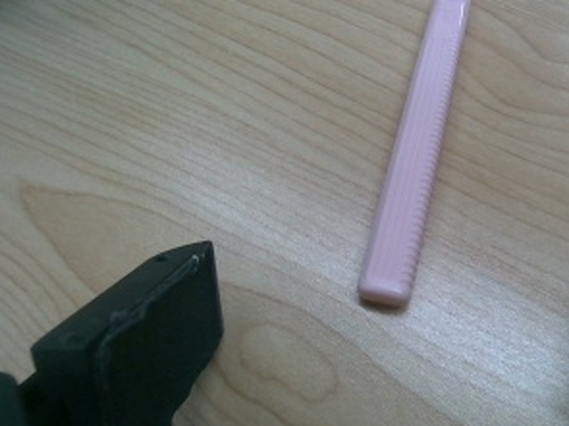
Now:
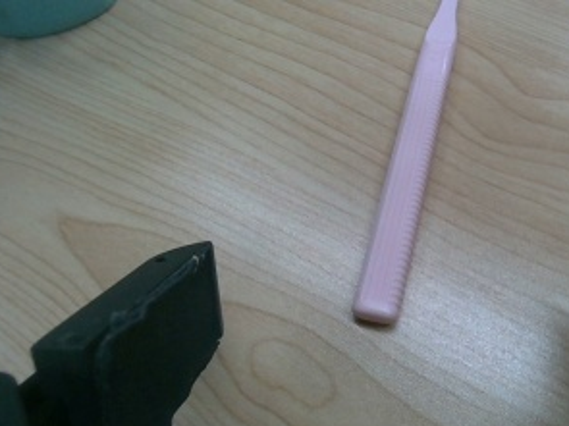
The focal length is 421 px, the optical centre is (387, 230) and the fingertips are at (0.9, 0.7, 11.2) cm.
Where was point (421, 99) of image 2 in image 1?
[432, 68]
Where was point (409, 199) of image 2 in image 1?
[420, 173]
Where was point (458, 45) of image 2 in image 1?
[471, 7]
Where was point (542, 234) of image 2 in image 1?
out of view
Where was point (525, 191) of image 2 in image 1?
[549, 162]
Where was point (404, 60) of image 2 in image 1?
[412, 22]
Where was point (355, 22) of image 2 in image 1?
out of view
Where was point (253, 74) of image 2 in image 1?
[246, 34]
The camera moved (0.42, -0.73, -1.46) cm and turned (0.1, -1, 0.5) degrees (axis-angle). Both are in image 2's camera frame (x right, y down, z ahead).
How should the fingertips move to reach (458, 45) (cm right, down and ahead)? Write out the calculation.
In image 1: (471, 7)
Lens distortion: small
With the camera's turn undone = (471, 7) rotated by (-0.1, 1, -0.5) degrees = (477, 6)
Disparity in y = 6 − 45 = -39 px
Pixels from centre = 6 − 230 = -224 px
Depth = (focal length × move down − pixels from centre × move ahead) / disparity = (421 × (-0.73) − (-224) × (-1.46)) / (-39) = (-307.33 − 327.04) / (-39) = -634.37 / (-39) = 16.3 cm
Right of the camera = (x − centre x) × depth / focal length = (458 − 387) × 16.3 / 421 = 2.7 cm
Down from the camera = (y − centre y) × depth / focal length = (45 − 230) × 16.3 / 421 = -7.2 cm
From the fingertips = (right, down, depth) − fingertips = (2.7, -7.2, 16.3) − (0.9, 0.7, 11.2) = (1.8, -7.9, 5.1) cm
Would the fingertips close on that exact spot? no
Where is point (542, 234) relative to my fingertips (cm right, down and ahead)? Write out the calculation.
In image 1: out of view, so can't triangulate
Depth by eye ≈ 12.6 cm
Right of the camera = (x − centre x) × depth / focal length = (542 − 387) × 12.6 / 421 = 4.6 cm
Down from the camera = (y − centre y) × depth / focal length = (234 − 230) × 12.6 / 421 = 0.1 cm
From the fingertips = (right, down, depth) − fingertips = (4.6, 0.1, 12.6) − (0.9, 0.7, 11.2) = (3.7, -0.6, 1.4) cm
Would the fingertips close on that exact spot? maybe
